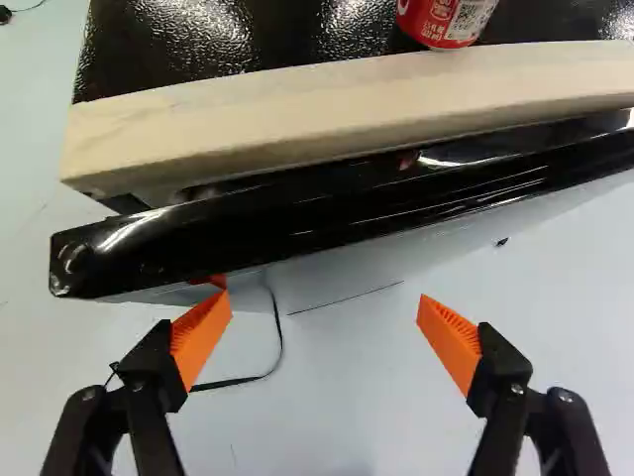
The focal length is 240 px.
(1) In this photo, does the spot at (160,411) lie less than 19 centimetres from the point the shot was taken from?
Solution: yes
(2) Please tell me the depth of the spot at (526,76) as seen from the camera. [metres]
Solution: Its depth is about 0.145 metres.
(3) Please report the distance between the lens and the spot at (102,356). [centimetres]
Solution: Roughly 77.0 centimetres.
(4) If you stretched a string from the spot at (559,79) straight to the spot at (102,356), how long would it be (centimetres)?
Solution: The distance is about 118.4 centimetres.
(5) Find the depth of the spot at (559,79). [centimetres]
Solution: About 14.6 centimetres from the camera.
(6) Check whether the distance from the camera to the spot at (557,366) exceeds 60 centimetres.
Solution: yes
